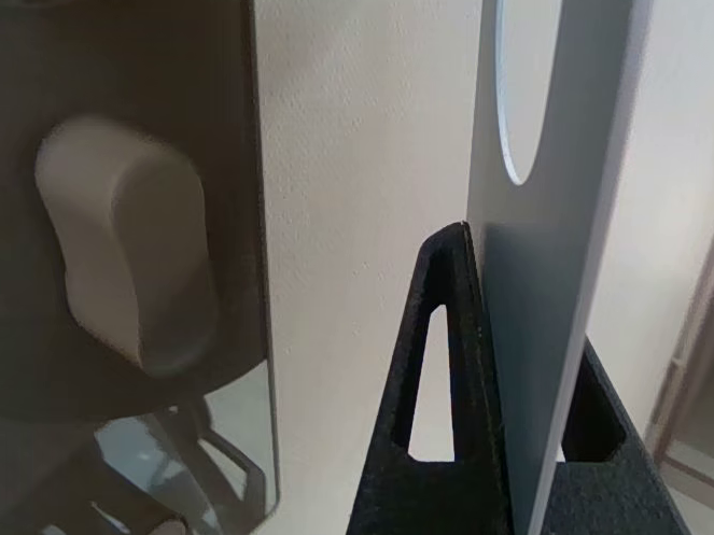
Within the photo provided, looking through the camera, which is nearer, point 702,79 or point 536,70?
point 536,70

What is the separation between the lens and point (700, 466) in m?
1.152

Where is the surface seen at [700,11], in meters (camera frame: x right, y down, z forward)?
(0.254, -0.190, 0.499)

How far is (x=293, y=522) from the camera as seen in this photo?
27.6cm

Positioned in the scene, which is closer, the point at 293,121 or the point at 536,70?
the point at 293,121

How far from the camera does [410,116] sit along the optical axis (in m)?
0.242

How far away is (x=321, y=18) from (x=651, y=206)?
1.604 ft

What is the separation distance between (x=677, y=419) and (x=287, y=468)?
100.0 cm

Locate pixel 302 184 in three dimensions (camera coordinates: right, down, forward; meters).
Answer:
(-0.016, -0.025, 0.213)

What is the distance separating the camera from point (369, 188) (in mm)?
239

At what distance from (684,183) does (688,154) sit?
1.78 inches

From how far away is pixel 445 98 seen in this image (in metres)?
0.254

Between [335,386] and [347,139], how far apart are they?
0.095m

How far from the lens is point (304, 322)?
238mm

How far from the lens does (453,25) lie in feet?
0.799

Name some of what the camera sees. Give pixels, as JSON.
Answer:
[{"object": "sign", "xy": [558, 205]}, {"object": "pale thumb-turn", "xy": [124, 241]}]

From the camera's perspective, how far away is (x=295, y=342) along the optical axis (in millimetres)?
237

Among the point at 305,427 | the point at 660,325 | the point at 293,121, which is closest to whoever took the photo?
the point at 293,121
